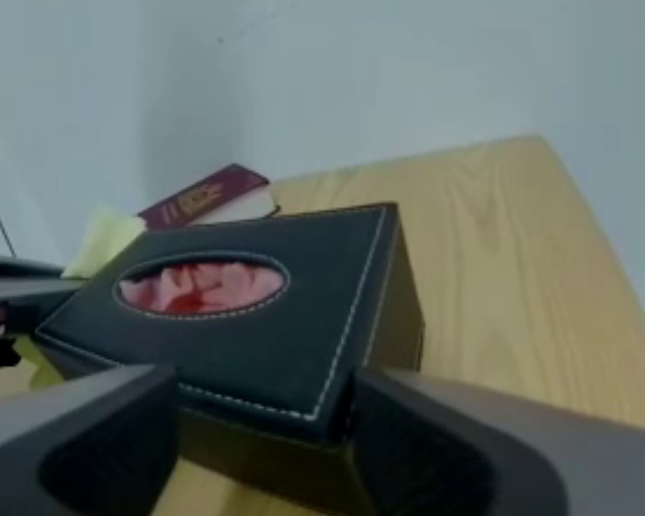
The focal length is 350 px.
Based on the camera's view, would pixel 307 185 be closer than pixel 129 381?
No

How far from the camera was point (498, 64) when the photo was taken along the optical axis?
0.36 m

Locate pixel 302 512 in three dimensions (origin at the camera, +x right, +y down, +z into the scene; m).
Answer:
(-0.006, 0.129, 0.164)

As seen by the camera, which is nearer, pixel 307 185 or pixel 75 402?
pixel 75 402

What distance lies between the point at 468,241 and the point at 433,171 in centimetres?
14.2

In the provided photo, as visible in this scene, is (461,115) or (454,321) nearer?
(454,321)

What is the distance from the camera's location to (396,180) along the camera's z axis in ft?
1.36

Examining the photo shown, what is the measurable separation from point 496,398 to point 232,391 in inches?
3.17

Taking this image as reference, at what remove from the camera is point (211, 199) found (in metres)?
0.43

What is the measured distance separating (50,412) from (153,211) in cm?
45.0

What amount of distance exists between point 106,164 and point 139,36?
28.2 centimetres

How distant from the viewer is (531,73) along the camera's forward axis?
354 mm

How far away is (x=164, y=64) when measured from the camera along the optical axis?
463mm

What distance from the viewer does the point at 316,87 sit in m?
0.43

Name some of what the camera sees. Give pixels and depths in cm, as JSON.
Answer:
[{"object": "box", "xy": [237, 314], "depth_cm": 13.8}]

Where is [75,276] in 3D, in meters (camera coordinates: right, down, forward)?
(-0.179, 0.019, 0.222)

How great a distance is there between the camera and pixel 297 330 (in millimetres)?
129

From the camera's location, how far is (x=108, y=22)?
44.0cm
